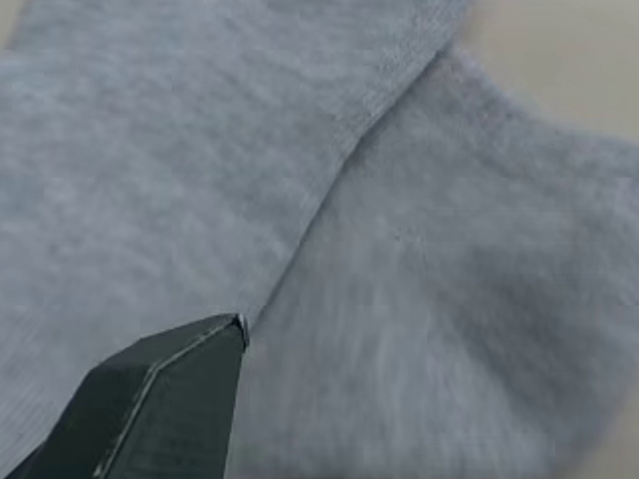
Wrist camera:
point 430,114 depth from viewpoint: 14 centimeters
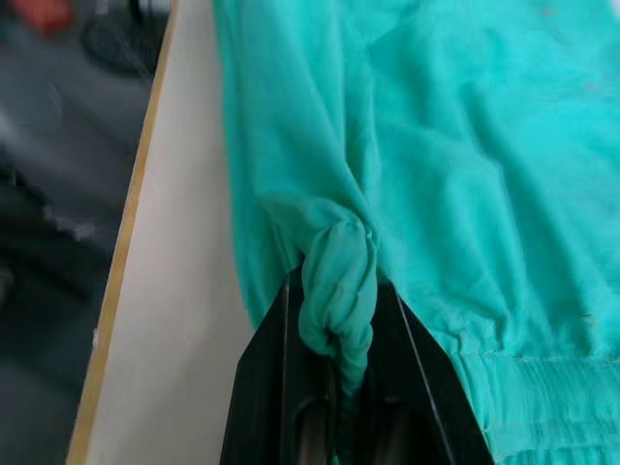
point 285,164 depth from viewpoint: 10 centimeters
